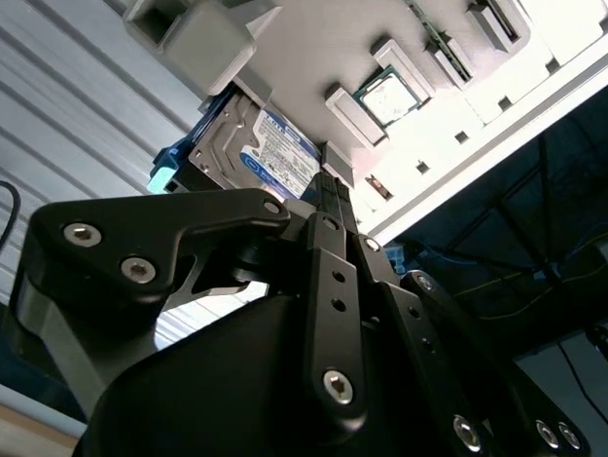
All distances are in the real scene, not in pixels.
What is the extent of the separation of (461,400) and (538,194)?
4.508ft

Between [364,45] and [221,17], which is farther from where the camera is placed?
[364,45]

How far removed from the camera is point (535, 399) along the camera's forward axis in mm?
86

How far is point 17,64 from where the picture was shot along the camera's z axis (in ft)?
0.999

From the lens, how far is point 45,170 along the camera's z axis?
0.355 metres

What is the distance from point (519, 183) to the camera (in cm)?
121.9

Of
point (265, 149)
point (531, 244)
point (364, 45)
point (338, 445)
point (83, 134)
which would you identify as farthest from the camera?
point (531, 244)

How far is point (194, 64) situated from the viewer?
16.1cm

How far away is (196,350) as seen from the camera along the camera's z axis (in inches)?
2.64

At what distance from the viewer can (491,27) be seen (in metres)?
0.250

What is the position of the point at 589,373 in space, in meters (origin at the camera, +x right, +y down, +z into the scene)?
(1.051, 0.535, 1.401)

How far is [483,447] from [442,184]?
12.05 inches

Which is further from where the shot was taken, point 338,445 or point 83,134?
point 83,134

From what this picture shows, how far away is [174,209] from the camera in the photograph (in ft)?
0.306

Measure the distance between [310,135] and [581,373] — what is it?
5.356 feet

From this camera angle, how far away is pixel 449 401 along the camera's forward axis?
0.072m

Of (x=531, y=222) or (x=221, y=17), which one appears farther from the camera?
(x=531, y=222)

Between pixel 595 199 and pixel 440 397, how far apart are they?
4.979ft

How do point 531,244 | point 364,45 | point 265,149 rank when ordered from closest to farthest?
point 265,149 < point 364,45 < point 531,244

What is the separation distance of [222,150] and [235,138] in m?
0.023

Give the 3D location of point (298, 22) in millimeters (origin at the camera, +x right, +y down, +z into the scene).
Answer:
(-4, -147, 274)

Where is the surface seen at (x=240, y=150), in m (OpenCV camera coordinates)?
(-0.035, -0.043, 0.213)

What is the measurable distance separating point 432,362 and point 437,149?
28.2cm
